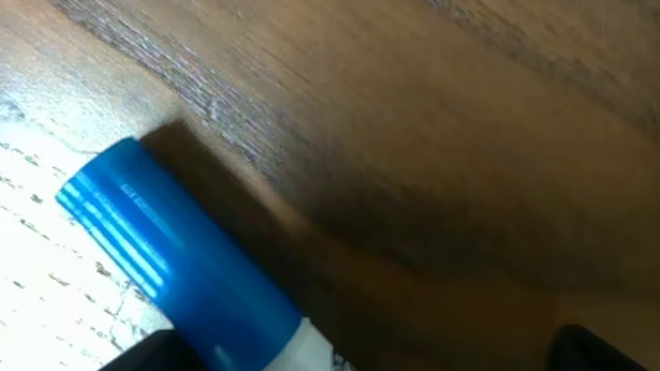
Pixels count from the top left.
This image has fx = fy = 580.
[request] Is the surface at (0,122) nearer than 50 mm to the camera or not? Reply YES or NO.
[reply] NO
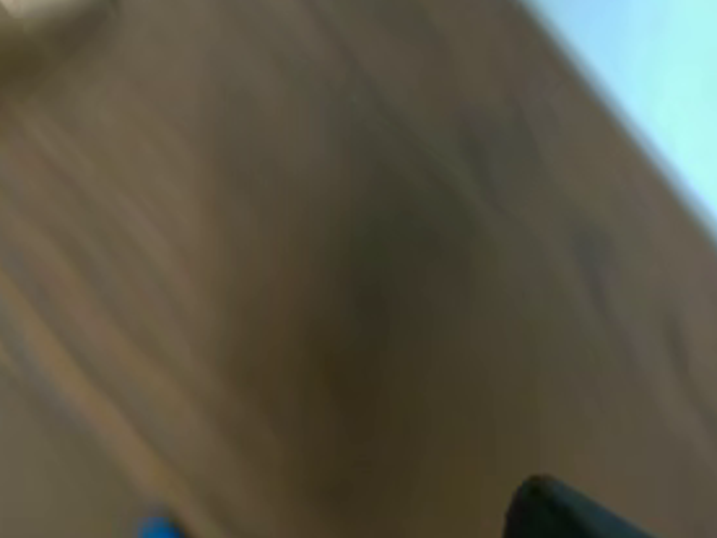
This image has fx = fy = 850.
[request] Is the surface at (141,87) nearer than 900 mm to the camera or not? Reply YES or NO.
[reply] YES
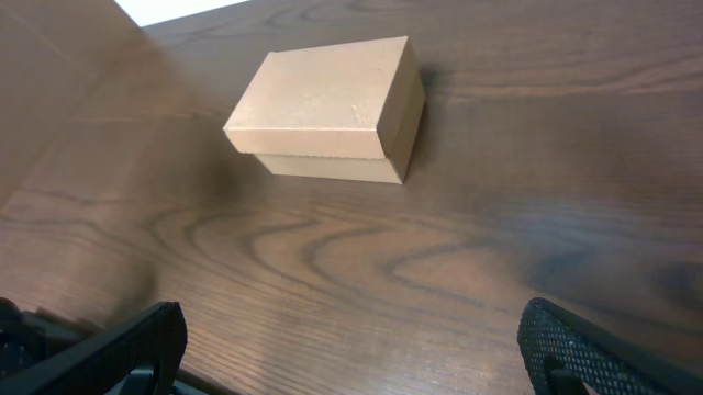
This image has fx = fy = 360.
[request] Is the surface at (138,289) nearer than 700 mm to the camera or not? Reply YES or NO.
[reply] YES
